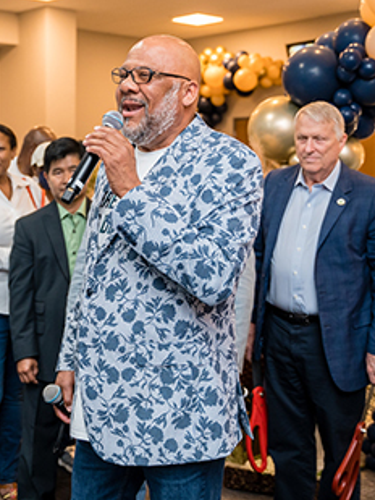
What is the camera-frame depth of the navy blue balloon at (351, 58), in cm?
407.0
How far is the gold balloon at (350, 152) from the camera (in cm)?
453.1
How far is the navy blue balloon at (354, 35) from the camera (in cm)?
425.0
